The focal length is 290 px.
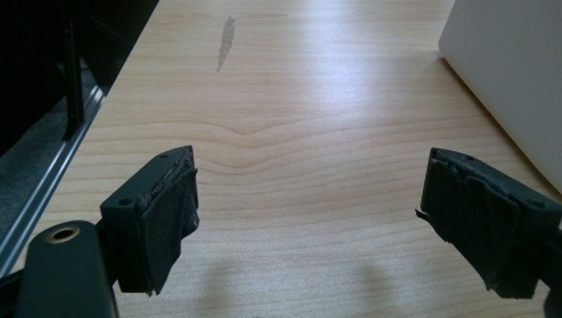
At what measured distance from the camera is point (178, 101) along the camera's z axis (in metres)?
0.19

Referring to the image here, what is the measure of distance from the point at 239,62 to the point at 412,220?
16.1cm

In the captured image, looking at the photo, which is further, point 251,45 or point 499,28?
point 251,45

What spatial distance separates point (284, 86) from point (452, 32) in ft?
0.43

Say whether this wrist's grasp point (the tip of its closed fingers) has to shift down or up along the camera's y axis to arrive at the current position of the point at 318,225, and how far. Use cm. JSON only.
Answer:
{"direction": "down", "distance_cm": 2.3}

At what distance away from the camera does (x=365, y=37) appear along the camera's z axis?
24.9 cm

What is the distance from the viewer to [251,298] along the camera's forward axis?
109 mm

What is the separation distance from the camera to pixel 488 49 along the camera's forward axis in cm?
18.0

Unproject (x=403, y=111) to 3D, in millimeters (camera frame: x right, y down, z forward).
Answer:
(78, -30, 184)

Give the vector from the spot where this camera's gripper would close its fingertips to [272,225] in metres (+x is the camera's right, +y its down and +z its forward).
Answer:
(-0.014, 0.022, 0.016)

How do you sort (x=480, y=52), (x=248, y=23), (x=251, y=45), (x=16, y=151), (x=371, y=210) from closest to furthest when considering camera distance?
1. (x=371, y=210)
2. (x=480, y=52)
3. (x=251, y=45)
4. (x=248, y=23)
5. (x=16, y=151)

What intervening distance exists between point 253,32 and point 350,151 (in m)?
0.15

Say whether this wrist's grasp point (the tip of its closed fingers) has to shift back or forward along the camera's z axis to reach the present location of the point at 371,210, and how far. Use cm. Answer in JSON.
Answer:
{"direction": "forward", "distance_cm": 2.2}

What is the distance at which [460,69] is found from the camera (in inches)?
8.03

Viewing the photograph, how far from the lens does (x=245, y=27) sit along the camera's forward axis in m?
0.26

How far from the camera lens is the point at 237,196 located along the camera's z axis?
139mm

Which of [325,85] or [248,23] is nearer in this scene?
[325,85]

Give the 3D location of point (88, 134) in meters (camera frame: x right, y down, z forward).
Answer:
(-0.112, -0.014, 0.166)

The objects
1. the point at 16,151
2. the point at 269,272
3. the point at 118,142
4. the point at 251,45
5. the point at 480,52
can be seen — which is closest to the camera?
the point at 269,272

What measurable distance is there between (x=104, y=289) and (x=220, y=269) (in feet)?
0.24

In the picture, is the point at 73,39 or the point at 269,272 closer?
the point at 269,272

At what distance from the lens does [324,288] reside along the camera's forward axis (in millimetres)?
112

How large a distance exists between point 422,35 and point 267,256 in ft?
0.79

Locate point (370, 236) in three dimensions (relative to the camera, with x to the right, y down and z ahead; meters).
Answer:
(0.039, 0.034, 0.127)

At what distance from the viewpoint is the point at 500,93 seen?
0.567ft

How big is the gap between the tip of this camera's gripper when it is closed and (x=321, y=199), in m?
0.03

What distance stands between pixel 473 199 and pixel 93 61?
1402 millimetres
